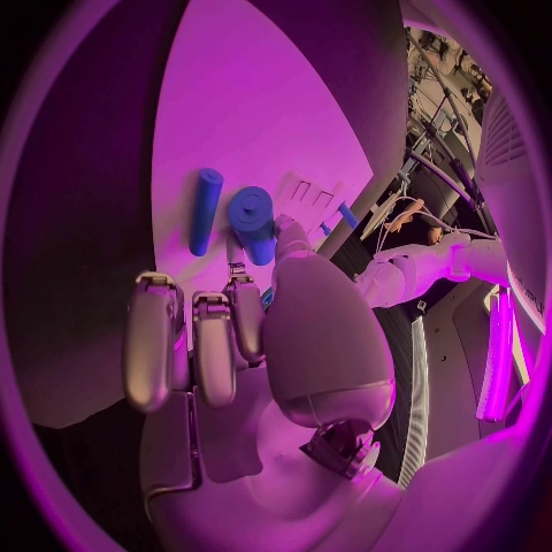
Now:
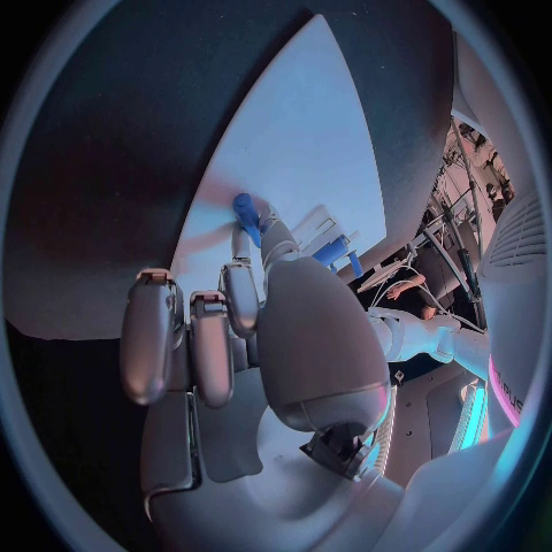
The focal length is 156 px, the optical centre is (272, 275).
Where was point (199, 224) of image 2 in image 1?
[169, 252]
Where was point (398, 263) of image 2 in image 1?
[394, 197]
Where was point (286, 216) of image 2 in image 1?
hidden
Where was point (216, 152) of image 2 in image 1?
[153, 177]
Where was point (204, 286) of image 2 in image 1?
hidden
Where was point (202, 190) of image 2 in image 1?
[156, 219]
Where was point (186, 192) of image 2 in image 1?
[143, 229]
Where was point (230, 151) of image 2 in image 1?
[165, 168]
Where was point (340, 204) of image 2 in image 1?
[311, 160]
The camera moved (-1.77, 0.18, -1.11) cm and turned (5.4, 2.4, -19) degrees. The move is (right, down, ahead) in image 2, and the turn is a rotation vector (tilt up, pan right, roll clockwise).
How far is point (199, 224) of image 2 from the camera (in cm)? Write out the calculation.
In image 1: (169, 252)
Lens distortion: too large to triangulate
Estimated depth: about 11.2 cm
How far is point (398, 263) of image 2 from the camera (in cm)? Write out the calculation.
In image 1: (394, 197)
Lens distortion: too large to triangulate
Estimated depth: about 124.7 cm
